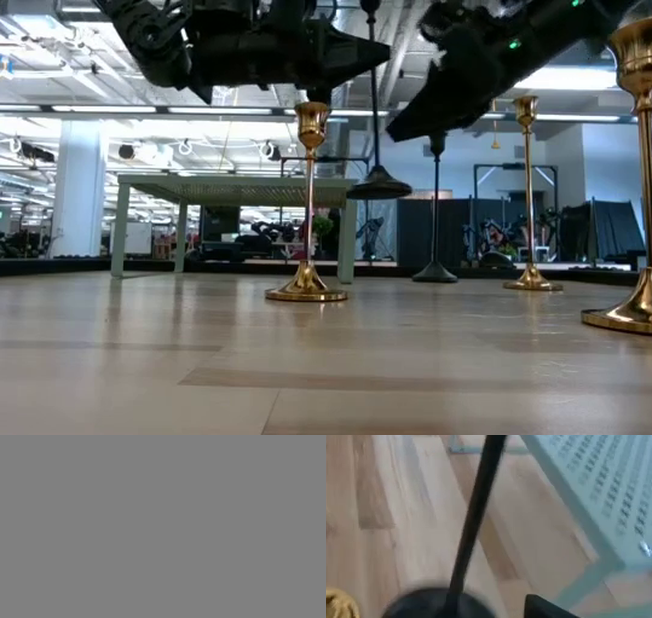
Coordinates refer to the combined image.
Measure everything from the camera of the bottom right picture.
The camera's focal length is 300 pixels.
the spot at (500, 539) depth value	14.2 inches
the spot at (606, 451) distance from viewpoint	10.6 inches
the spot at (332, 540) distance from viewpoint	11.5 inches
